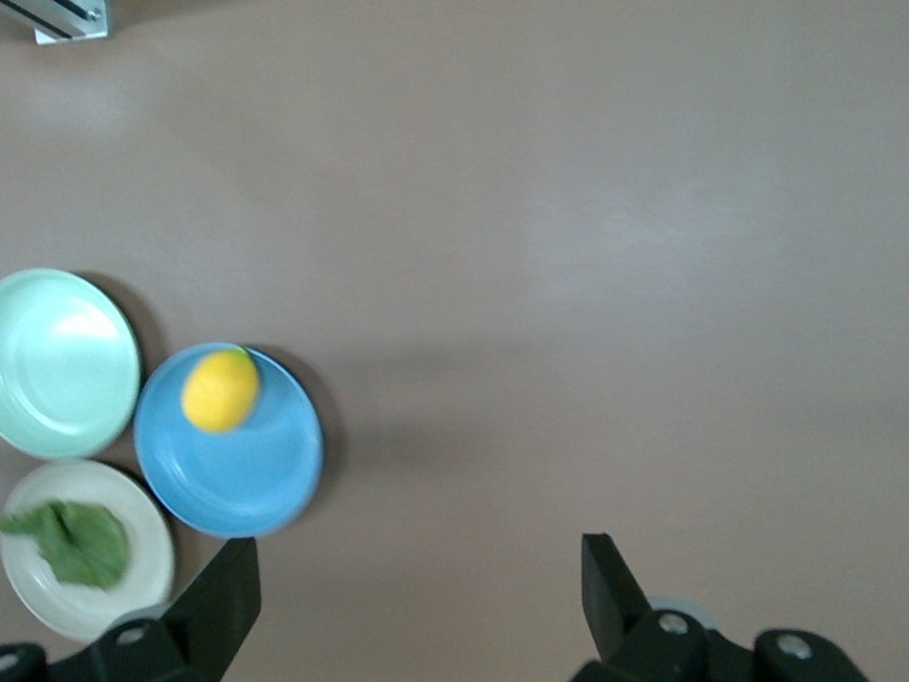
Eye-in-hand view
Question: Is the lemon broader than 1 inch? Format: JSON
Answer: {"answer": true}

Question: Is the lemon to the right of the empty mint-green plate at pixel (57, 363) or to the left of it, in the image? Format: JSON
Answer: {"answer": "right"}

